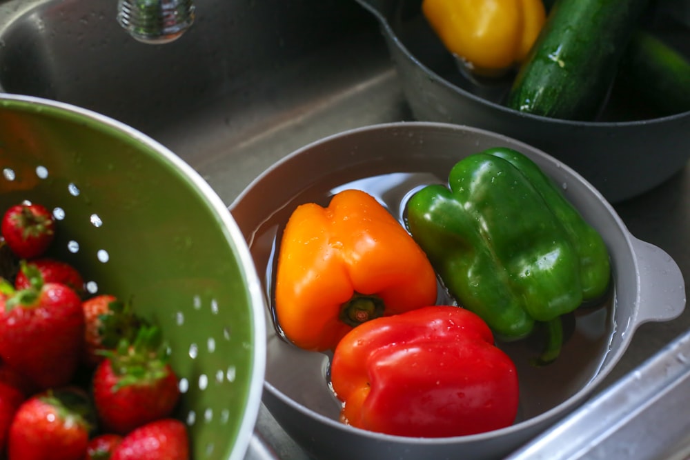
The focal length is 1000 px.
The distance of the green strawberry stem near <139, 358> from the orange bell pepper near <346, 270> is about 0.12 m.
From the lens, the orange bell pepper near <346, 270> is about 0.48 m away.
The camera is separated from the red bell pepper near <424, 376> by 0.44 m.
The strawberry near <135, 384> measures 0.03 m across.
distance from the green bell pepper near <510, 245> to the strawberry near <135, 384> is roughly 0.20 m
